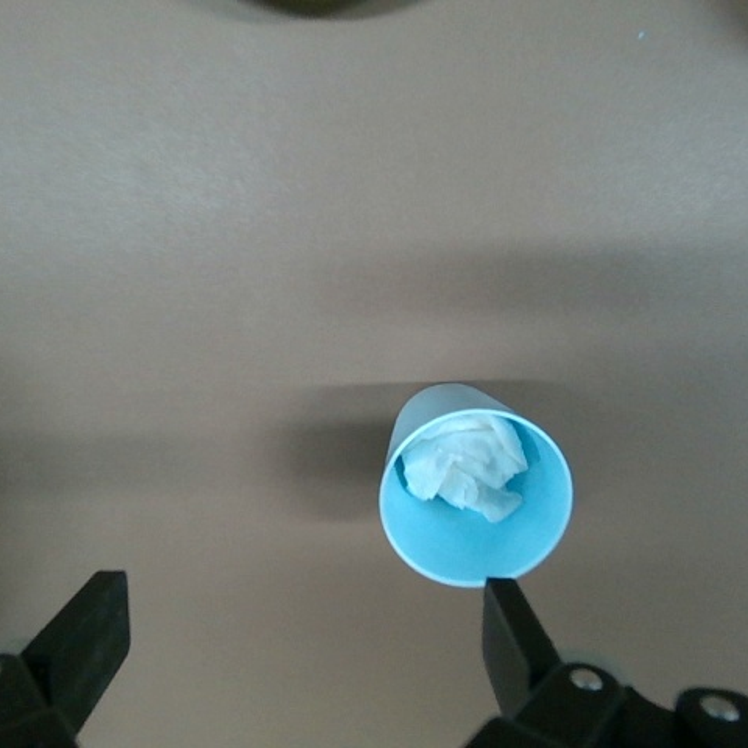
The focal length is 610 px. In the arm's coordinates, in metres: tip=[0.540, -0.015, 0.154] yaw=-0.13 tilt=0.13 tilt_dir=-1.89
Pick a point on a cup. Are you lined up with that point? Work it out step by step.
Cup: at (458, 549)
Spot straight below the gripper: (332, 432)
Offset right in the image: about 0.060 m
Offset up in the image: about -0.039 m
Image right, in the arm's axes = (cos(yaw), sin(yaw)) = (cos(-0.13), sin(-0.13)) = (0.992, -0.130)
Image up, in the arm's axes = (-sin(yaw), cos(yaw)) = (0.130, 0.992)
Move = offset right * image right + offset up * image up = 0.060 * (0.992, -0.130) + (-0.039) * (0.130, 0.992) = (0.054, -0.046) m
New position = tip + move = (0.540, -0.015) + (0.054, -0.046) = (0.594, -0.061) m
Length of the move = sqrt(0.054^2 + (-0.046)^2) = 0.071 m
Lined up (within 0.02 m)? 0.071 >= 0.02, so no
